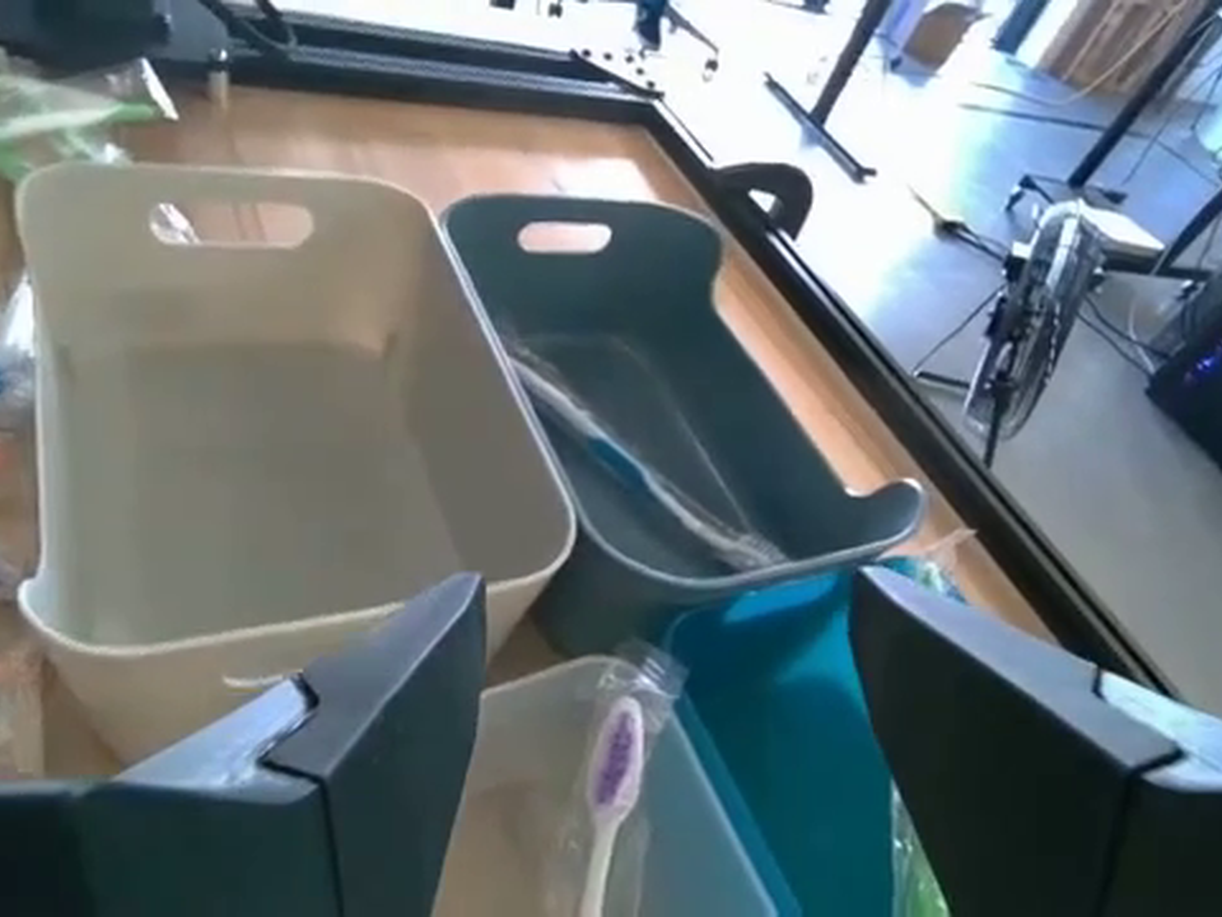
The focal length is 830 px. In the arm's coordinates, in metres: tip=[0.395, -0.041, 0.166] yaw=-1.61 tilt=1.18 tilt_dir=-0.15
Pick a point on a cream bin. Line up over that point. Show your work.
Cream bin: at (260, 434)
Where the gripper would land: below the picture
Offset right in the picture ≈ -0.109 m
Offset up in the picture ≈ 0.172 m
Picture right, in the arm's axes = (cos(yaw), sin(yaw)) = (cos(-1.61), sin(-1.61)) = (-0.039, -0.999)
Picture up, in the arm's axes = (-sin(yaw), cos(yaw)) = (0.999, -0.039)
Move = offset right × picture right + offset up × picture up = -0.109 × (-0.039, -0.999) + 0.172 × (0.999, -0.039) = (0.176, 0.102) m
New position = tip + move = (0.395, -0.041) + (0.176, 0.102) = (0.571, 0.061) m
Length of the move = √(0.176² + 0.102²) = 0.203 m
Lined up before moving (within 0.02 m)? 0.203 ≥ 0.02, so no
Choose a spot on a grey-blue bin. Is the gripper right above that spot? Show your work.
Grey-blue bin: at (653, 421)
Where the gripper would land: below the picture
Offset right in the picture ≈ 0.056 m
Offset up in the picture ≈ 0.234 m
Picture right, in the arm's axes = (cos(yaw), sin(yaw)) = (cos(-1.61), sin(-1.61)) = (-0.039, -0.999)
Picture up, in the arm's axes = (-sin(yaw), cos(yaw)) = (0.999, -0.039)
Move = offset right × picture right + offset up × picture up = 0.056 × (-0.039, -0.999) + 0.234 × (0.999, -0.039) = (0.232, -0.065) m
New position = tip + move = (0.395, -0.041) + (0.232, -0.065) = (0.627, -0.106) m
Length of the move = √(0.232² + (-0.065)²) = 0.241 m
Lined up (within 0.02 m)? 0.241 ≥ 0.02, so no
